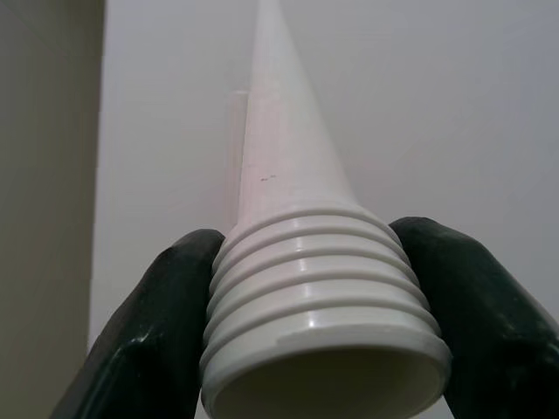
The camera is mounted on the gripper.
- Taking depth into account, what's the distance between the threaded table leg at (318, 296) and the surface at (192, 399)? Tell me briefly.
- Straight line: 0.031 m.
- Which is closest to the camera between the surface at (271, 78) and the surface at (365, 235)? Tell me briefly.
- Closer: the surface at (365, 235)
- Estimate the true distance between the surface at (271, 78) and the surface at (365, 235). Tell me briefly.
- My estimate is 0.085 m.
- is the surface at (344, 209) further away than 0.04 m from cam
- yes
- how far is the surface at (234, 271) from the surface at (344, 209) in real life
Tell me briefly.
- 0.025 m
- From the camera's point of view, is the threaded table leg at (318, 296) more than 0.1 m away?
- no
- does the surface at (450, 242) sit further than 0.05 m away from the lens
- yes
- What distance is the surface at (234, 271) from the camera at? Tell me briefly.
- Roughly 0.067 m from the viewpoint.
